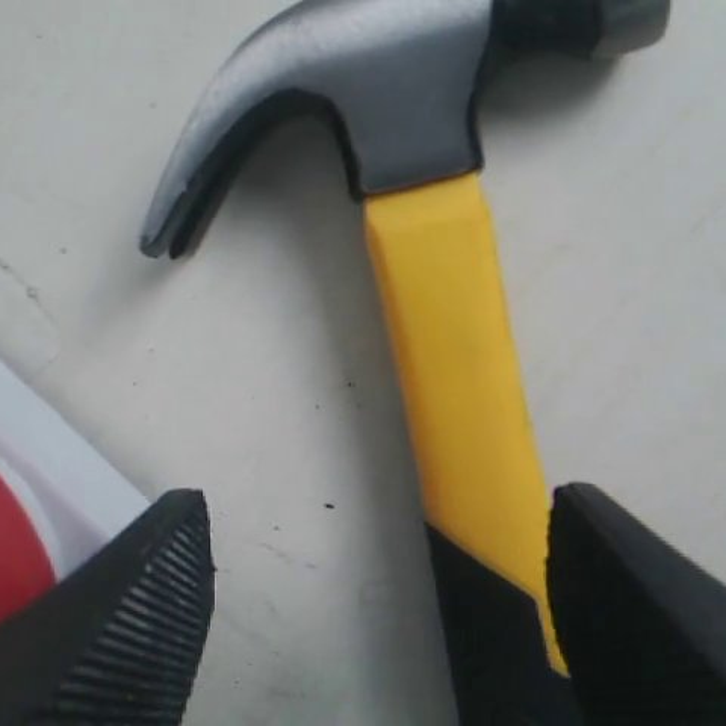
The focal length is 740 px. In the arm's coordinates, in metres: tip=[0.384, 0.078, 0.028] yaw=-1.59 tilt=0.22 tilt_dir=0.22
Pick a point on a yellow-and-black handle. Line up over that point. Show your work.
Yellow-and-black handle: at (437, 350)
Where the gripper would land: (387, 455)
Gap right in the image ~ 0.008 m
Gap up in the image ~ 0.027 m
Image right, in the arm's axes = (cos(yaw), sin(yaw)) = (cos(-1.59), sin(-1.59)) = (-0.019, -1.000)
Image up, in the arm's axes = (-sin(yaw), cos(yaw)) = (1.000, -0.019)
Move = gap right * image right + gap up * image up = 0.008 * (-0.019, -1.000) + 0.027 * (1.000, -0.019) = (0.027, -0.009) m
Target = tip + move = (0.384, 0.078) + (0.027, -0.009) = (0.411, 0.069) m
Distance to move = sqrt(0.027**2 + (-0.009)**2) = 0.028 m
Already lined up (within 0.02 m)? 0.028 >= 0.02, so no
